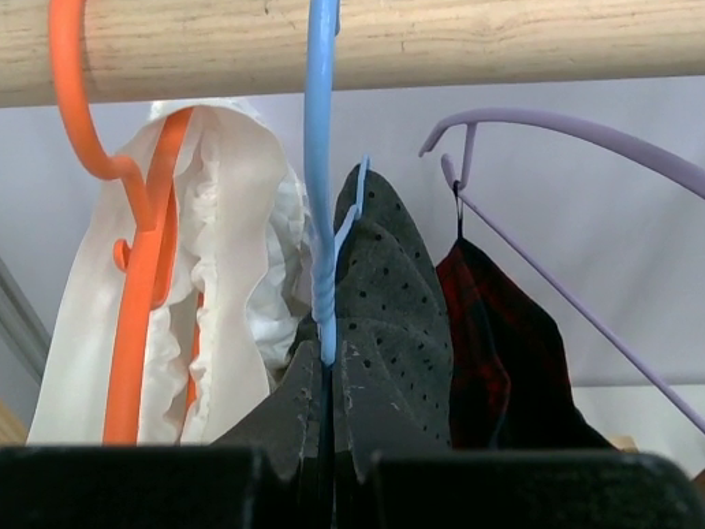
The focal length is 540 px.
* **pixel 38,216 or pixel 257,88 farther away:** pixel 38,216
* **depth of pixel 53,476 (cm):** 3.2
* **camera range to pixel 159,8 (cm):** 12.9
